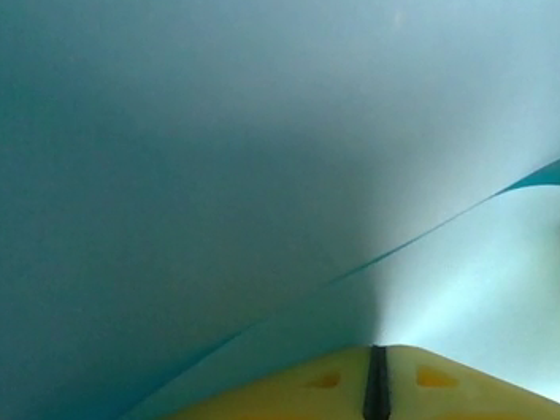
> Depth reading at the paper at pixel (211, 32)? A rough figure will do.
Maybe 5 centimetres.
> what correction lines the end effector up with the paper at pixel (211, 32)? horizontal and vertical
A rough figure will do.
Needs 1 centimetre left and 6 centimetres up to point at the paper at pixel (211, 32).
